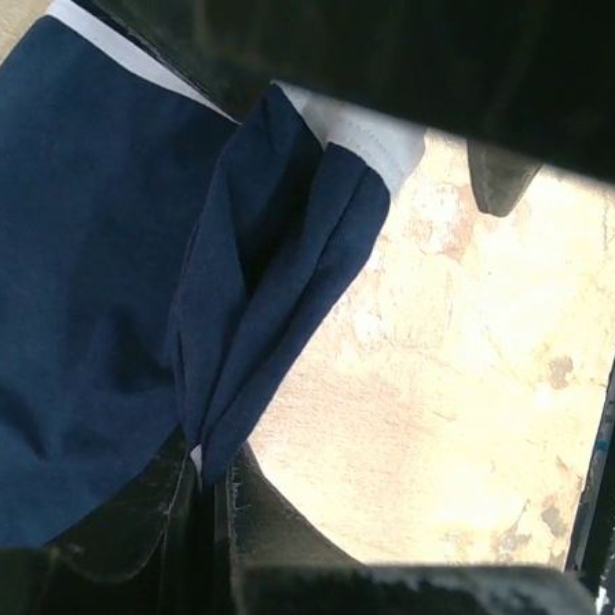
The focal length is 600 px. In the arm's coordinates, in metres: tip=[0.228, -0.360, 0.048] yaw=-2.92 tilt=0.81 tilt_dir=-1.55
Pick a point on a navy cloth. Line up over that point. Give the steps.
Navy cloth: at (131, 246)
Where the gripper would land: (193, 404)
Error right in the image ≈ -0.019 m
Error up in the image ≈ 0.047 m
Image right, in the arm's axes = (cos(yaw), sin(yaw)) = (cos(-2.92), sin(-2.92)) = (-0.976, -0.220)
Image up, in the arm's axes = (-sin(yaw), cos(yaw)) = (0.220, -0.976)
Move = error right × image right + error up × image up = -0.019 × (-0.976, -0.220) + 0.047 × (0.220, -0.976) = (0.029, -0.042) m
New position = tip + move = (0.228, -0.360) + (0.029, -0.042) = (0.257, -0.402) m
Distance to move = √(0.029² + (-0.042)²) = 0.051 m
Lined up to begin with (within 0.02 m)? 0.051 ≥ 0.02, so no
